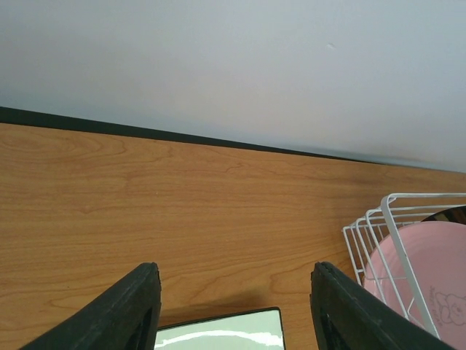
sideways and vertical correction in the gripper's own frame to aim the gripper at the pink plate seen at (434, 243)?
right by 24.2 cm, down by 14.5 cm
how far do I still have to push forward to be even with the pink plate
20.5 cm
